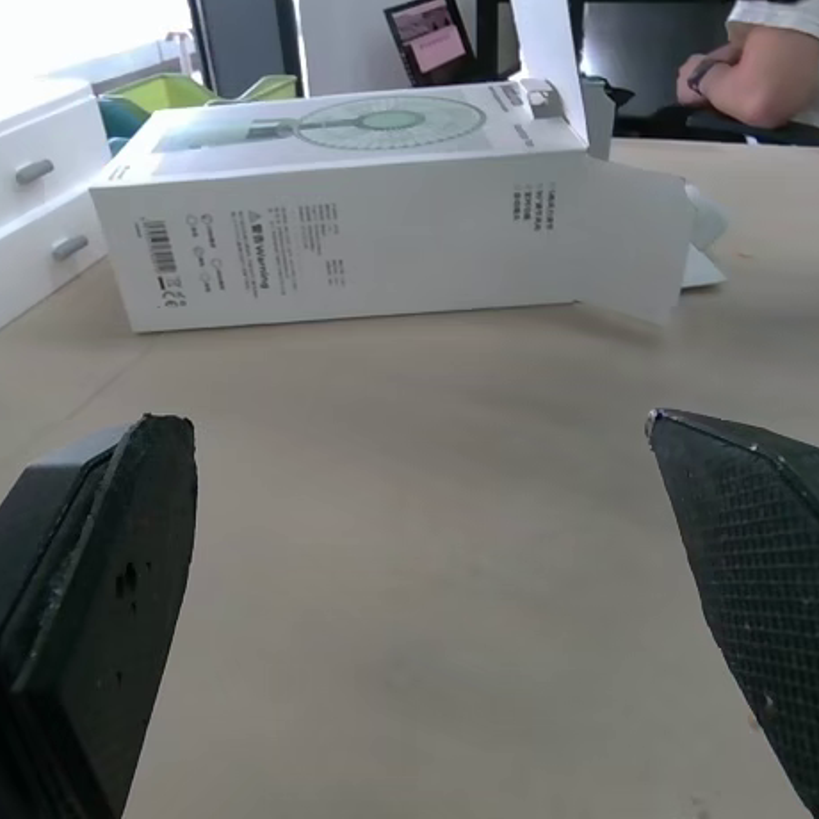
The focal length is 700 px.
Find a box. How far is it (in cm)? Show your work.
Location: (460, 196)
Endpoints: (93, 196), (682, 185)
Size in the image = √((682 − 93)² + (196 − 185)²) = 589 px
Physical size ≈ 28.4 cm
Distance from the camera = focal length × physical size / size in the image = 700 × 28.4 / 589 = 33.8 cm
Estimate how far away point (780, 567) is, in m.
0.071
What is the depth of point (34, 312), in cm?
41.2
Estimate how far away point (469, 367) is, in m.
0.339
